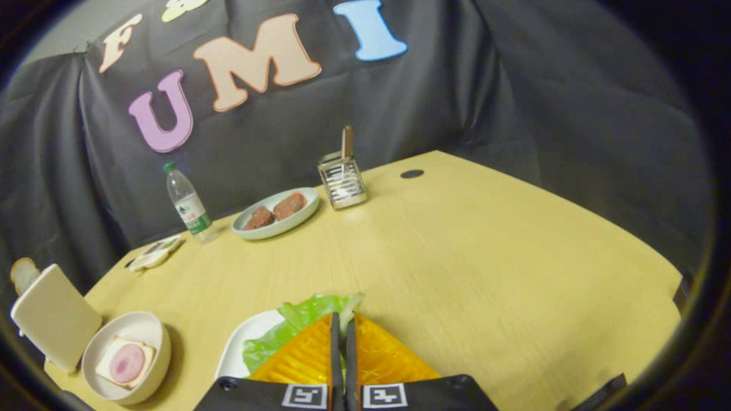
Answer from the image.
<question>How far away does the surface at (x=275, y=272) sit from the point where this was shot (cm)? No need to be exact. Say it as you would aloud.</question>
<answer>thirty-five centimetres</answer>
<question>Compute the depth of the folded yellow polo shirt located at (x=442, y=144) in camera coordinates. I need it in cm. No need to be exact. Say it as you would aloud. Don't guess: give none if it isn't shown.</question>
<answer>none</answer>
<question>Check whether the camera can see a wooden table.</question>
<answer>yes</answer>
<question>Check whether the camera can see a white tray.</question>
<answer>yes</answer>
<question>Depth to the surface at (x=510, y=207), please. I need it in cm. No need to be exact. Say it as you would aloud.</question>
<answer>thirty-four centimetres</answer>
